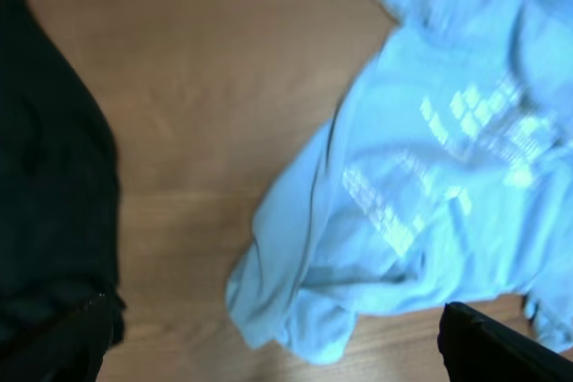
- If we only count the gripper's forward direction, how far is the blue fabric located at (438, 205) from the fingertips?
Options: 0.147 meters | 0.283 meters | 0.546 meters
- 0.283 meters
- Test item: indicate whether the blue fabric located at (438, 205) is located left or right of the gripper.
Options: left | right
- right
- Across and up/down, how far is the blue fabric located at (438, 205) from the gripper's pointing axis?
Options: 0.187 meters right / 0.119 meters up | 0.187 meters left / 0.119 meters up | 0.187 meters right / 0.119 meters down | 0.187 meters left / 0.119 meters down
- 0.187 meters right / 0.119 meters down
